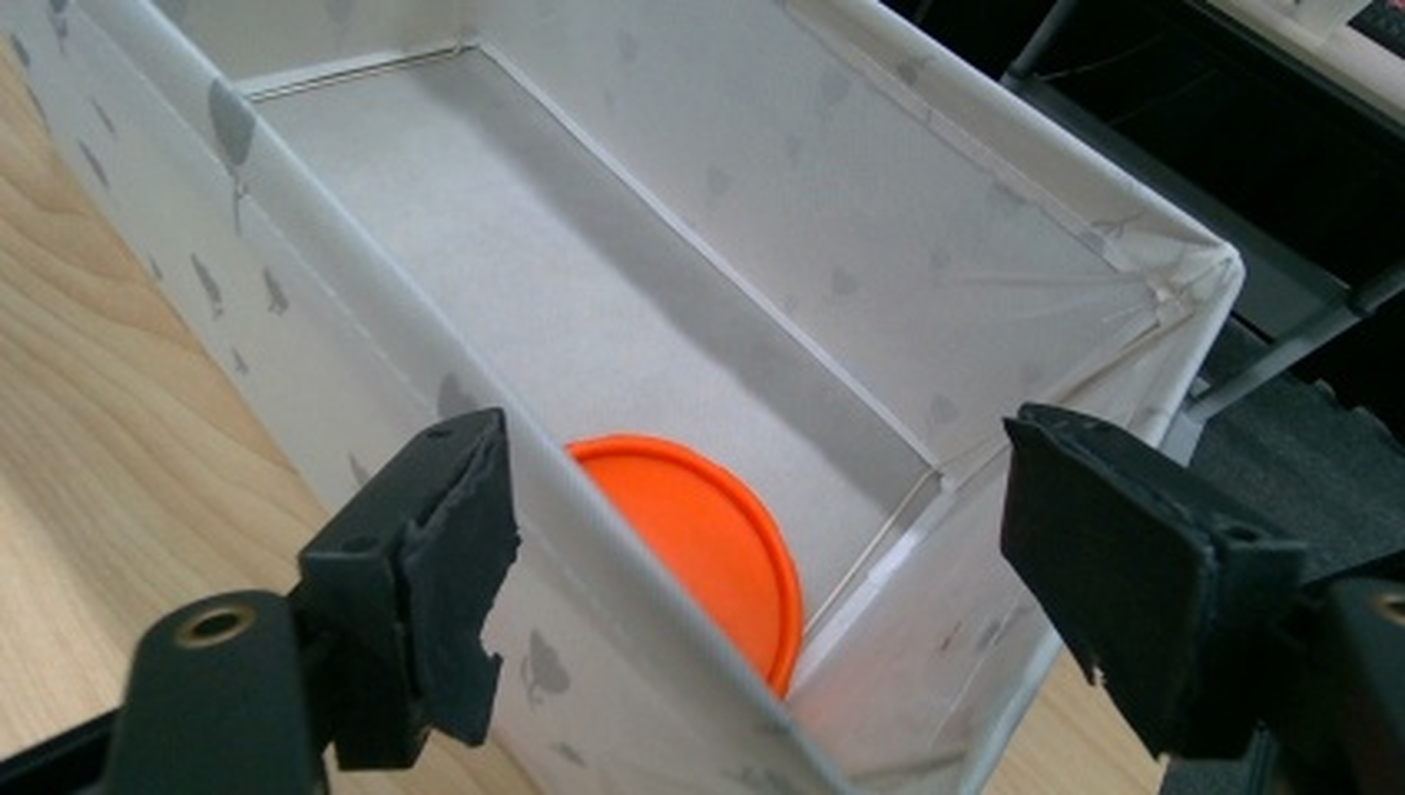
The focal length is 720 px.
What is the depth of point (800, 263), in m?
0.431
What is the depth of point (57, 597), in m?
0.265
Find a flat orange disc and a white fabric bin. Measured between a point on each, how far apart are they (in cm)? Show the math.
Flat orange disc: pixel (704, 548), depth ~ 34.3 cm
White fabric bin: pixel (548, 299), depth ~ 41.1 cm
Difference in the image plane ~ 15.5 cm
Depth difference = 41.1 - 34.3 = 6.8 cm
Straight-line distance = sqrt(difference in the image plane**2 + depth difference**2) = sqrt(15.5**2 + 6.8**2) = 16.9 cm
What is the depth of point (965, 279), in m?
0.364
